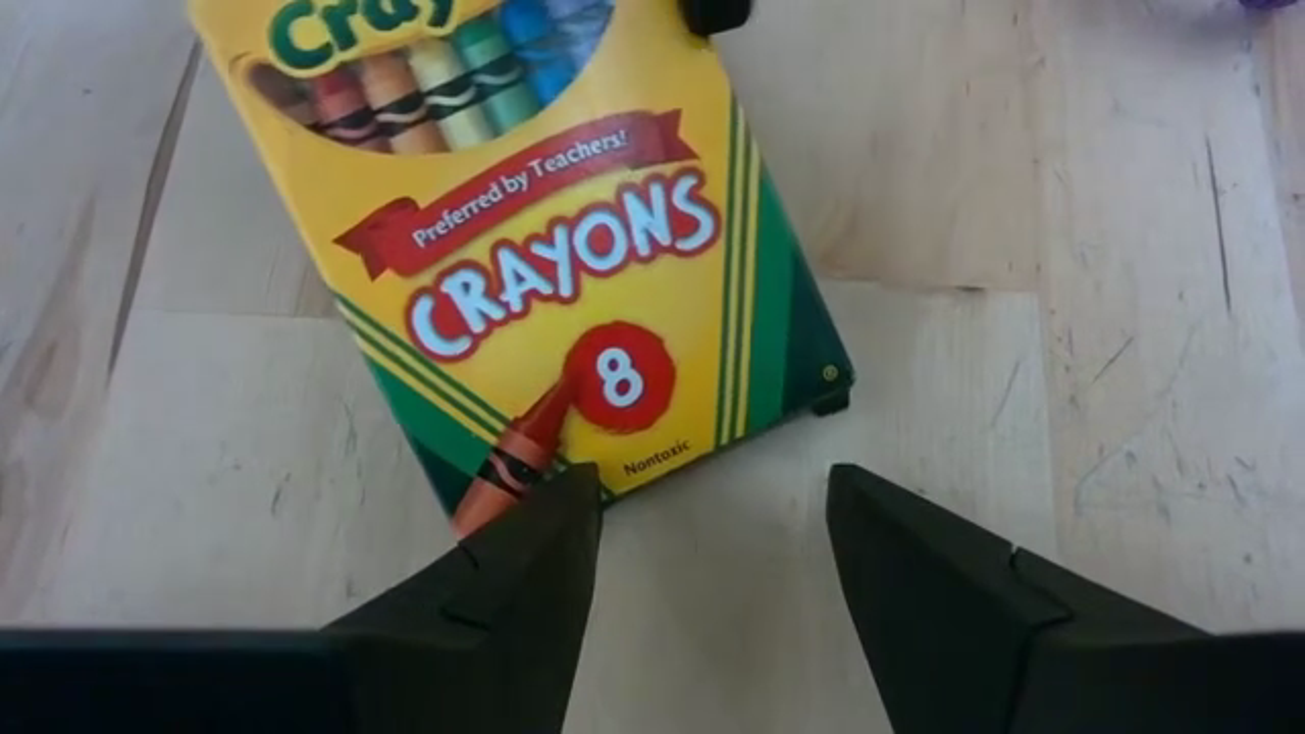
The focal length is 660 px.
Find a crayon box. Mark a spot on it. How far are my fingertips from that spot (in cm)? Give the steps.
Where the fingertips would meet: pixel (719, 488), depth ≈ 11.0 cm
Crayon box: pixel (504, 141), depth ≈ 9.6 cm
Forward = object depth - fingertip depth = 9.6 - 11.0 = -1.4 cm
Right of the fingertips ≈ -3.2 cm
Down from the fingertips ≈ -5.3 cm
Distance = sqrt(forward^2 + right^2 + down^2) = sqrt((-1.4)^2 + (-3.2)^2 + (-5.3)^2) = 6.3 cm
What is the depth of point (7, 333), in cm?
11.9
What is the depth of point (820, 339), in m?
0.105
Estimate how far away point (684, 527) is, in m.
0.108
